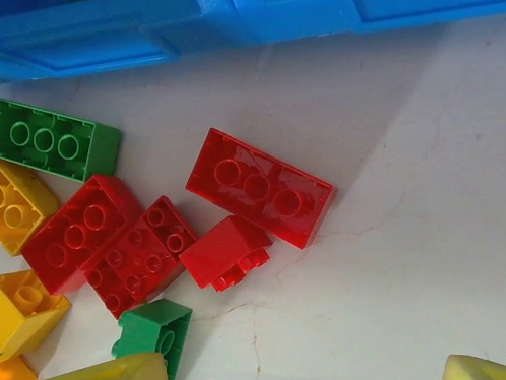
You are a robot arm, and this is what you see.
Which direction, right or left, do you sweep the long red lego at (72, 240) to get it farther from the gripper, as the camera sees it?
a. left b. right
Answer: a
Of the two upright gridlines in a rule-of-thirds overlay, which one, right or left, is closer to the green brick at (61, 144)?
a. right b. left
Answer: b
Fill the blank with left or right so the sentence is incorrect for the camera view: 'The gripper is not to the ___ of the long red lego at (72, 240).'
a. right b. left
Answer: a
